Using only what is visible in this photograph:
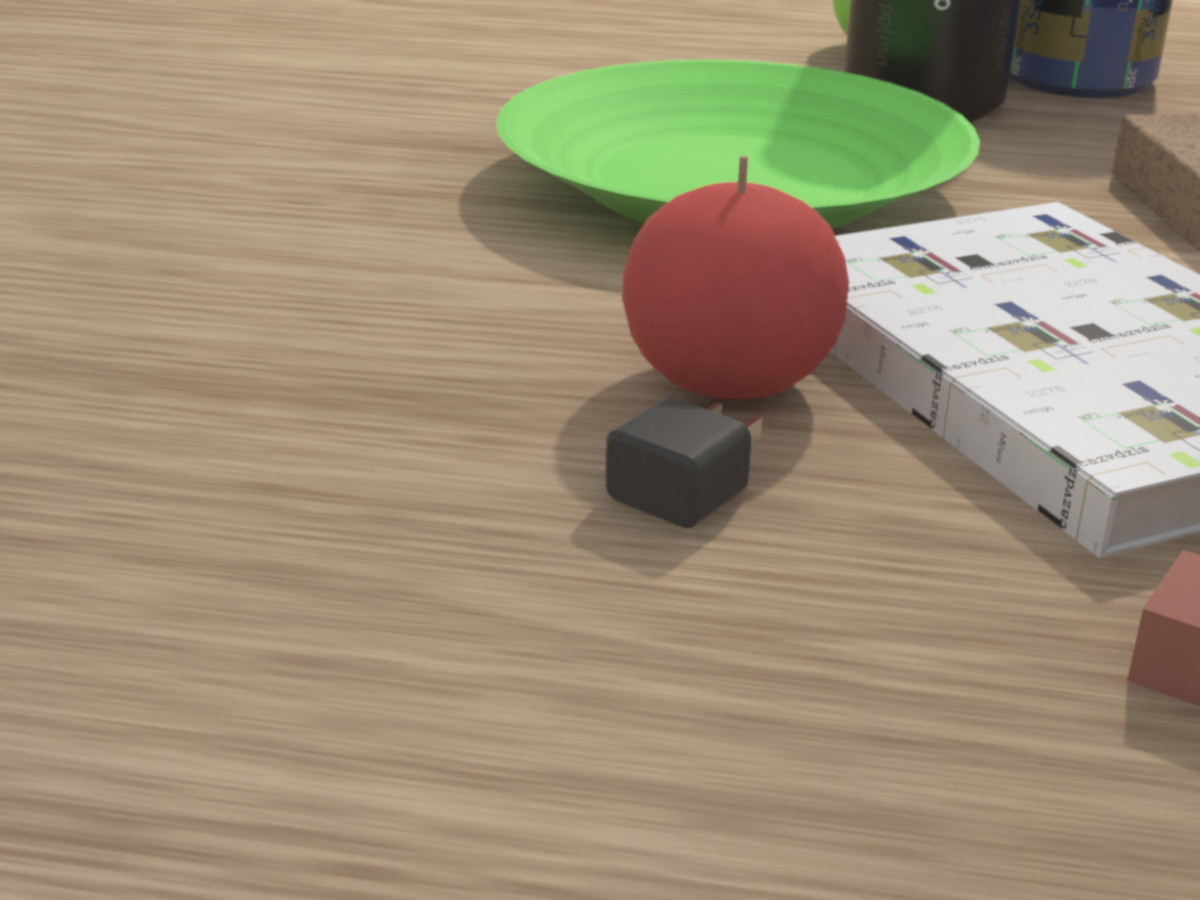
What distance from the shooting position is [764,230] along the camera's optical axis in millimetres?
436

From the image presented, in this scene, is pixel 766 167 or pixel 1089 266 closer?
pixel 1089 266

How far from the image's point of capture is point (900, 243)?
530 mm

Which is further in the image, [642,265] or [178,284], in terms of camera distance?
[178,284]

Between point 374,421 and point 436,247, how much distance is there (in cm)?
13.1

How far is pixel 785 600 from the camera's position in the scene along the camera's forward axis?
37.9 centimetres

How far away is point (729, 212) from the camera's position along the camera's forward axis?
43.9cm

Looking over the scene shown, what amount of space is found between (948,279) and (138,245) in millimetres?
277

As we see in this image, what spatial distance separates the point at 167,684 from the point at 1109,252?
13.21 inches

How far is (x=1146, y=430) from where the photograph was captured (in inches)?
16.44

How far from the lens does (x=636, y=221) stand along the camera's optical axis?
1.950 ft

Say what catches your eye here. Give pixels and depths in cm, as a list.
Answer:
- plate (731,117): 68.0 cm

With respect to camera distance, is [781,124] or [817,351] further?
[781,124]

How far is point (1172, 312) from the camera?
0.48 meters

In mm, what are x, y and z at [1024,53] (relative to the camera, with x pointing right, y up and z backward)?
(196, 183, -747)

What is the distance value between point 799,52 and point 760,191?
38.1cm

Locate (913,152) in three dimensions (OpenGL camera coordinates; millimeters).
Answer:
(122, 116, -629)

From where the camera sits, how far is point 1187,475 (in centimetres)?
39.7
